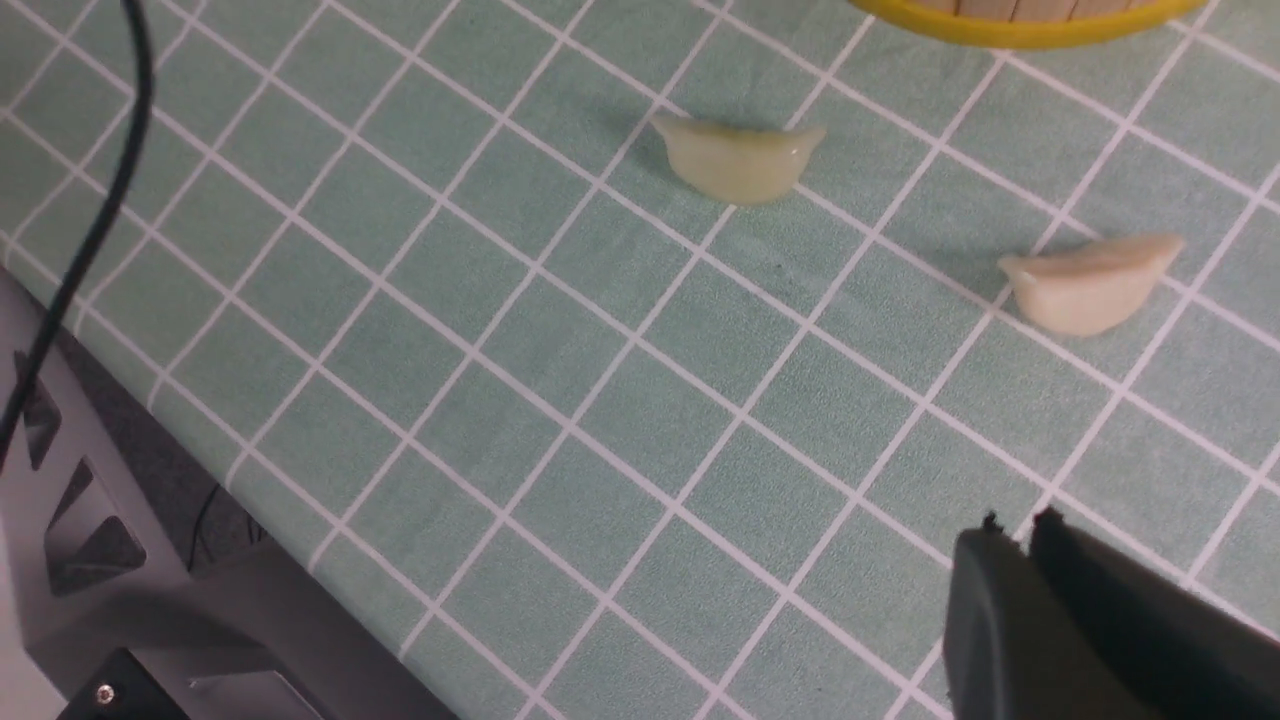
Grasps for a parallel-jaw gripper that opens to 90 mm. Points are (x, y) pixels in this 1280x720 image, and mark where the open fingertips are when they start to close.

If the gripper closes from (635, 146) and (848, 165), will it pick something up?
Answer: Yes

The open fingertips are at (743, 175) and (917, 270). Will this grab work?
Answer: No

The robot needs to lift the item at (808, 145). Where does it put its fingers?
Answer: [[729, 235], [745, 113]]

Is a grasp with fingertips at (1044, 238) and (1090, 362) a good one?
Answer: Yes

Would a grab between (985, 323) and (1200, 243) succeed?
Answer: Yes

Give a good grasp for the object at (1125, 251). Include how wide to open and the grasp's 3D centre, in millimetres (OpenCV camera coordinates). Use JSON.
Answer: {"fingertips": [[955, 309], [1222, 256]], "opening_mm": 85, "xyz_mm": [142, -31, 303]}

